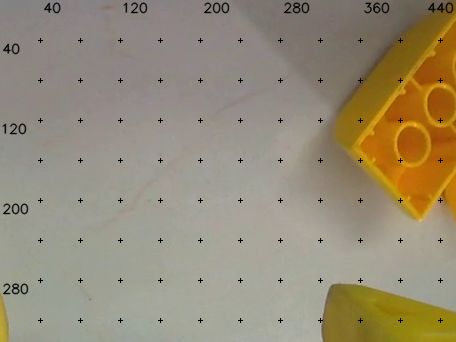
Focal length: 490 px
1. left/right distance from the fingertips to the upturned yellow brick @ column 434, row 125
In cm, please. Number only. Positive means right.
7.9
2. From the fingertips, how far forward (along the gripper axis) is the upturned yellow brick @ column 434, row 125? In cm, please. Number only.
5.8
